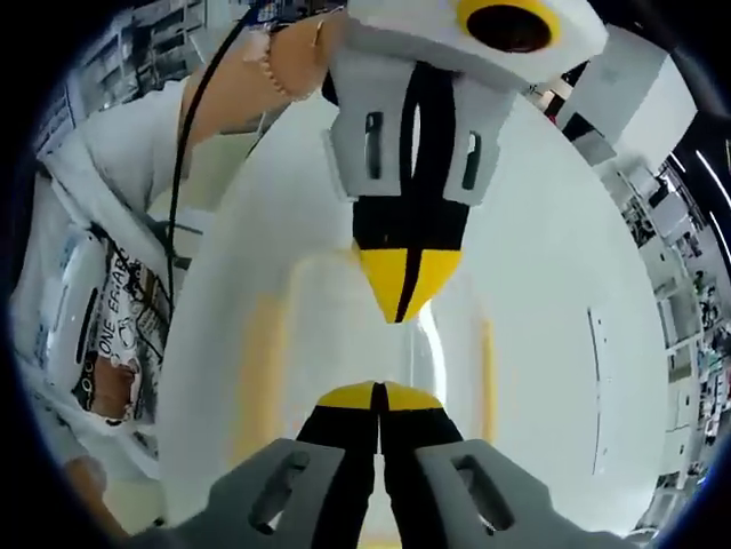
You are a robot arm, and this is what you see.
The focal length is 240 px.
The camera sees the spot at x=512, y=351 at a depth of 9.0 in.
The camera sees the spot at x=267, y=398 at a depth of 6.6 in.
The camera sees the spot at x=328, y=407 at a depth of 3.1 in.
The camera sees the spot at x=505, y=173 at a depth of 15.5 in.
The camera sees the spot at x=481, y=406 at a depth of 7.7 in.
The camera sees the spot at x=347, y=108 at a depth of 2.6 in.
